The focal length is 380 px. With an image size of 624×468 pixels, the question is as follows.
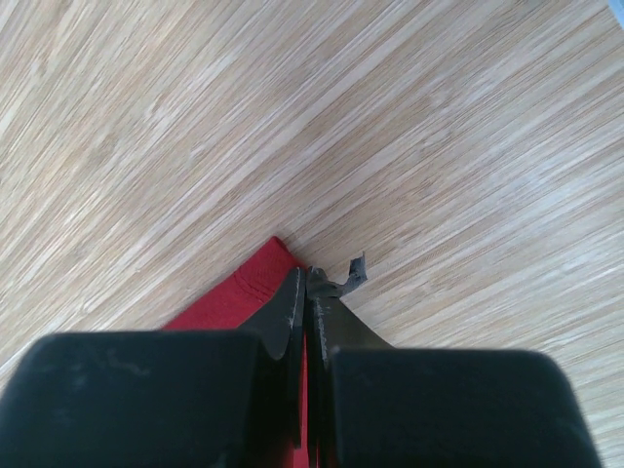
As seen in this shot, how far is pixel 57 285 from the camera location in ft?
0.630

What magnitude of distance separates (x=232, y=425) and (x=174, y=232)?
0.142 meters

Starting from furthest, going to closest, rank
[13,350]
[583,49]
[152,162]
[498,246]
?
[13,350] > [152,162] > [498,246] > [583,49]

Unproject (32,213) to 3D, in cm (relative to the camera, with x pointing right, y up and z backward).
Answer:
(-13.4, 1.0, -18.0)

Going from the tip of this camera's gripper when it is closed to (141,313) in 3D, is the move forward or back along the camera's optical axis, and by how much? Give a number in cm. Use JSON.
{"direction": "forward", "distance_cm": 3.4}

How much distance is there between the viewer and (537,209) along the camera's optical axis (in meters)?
0.123

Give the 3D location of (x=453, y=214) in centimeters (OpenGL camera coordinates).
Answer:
(4.8, 0.6, -13.1)

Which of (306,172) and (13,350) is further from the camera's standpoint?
(13,350)

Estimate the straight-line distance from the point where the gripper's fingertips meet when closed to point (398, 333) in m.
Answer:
0.042

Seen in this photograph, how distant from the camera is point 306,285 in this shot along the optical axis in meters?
0.127

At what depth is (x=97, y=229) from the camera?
173 mm

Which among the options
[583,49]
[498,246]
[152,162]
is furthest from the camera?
[152,162]

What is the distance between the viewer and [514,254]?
13.0 cm

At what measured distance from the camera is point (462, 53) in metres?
0.115

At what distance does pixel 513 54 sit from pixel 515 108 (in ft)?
0.051

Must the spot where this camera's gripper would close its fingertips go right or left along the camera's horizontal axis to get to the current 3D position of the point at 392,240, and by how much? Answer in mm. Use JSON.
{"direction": "right", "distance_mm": 32}

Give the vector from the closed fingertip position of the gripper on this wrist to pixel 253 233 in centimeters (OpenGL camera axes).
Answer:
(-2.1, 1.8, -0.4)

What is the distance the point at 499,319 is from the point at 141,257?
151 millimetres

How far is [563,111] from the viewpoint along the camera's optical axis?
113mm

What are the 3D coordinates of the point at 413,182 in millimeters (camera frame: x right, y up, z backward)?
(34, 17, -131)

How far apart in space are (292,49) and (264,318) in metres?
0.089

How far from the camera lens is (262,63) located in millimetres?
131

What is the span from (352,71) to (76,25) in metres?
0.108

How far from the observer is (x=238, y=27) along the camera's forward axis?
0.424 feet

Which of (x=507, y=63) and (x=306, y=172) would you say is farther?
(x=306, y=172)

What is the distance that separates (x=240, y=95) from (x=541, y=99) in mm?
98
